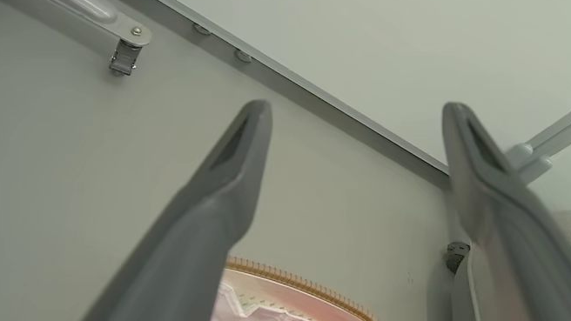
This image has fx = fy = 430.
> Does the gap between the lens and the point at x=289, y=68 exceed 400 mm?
Yep.
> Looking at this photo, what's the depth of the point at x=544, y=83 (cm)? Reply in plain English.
The camera sees the point at x=544, y=83 at a depth of 72 cm.
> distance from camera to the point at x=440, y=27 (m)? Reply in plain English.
In camera coordinates, the point at x=440, y=27 has a depth of 0.67 m.
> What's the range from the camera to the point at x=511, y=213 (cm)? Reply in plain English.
The point at x=511, y=213 appears at a camera distance of 7 cm.
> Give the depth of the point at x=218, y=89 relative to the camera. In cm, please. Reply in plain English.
The distance between the lens and the point at x=218, y=89 is 78 cm.
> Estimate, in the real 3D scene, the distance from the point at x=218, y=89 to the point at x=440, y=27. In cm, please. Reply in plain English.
The 3D distance between the point at x=218, y=89 and the point at x=440, y=27 comes to 41 cm.
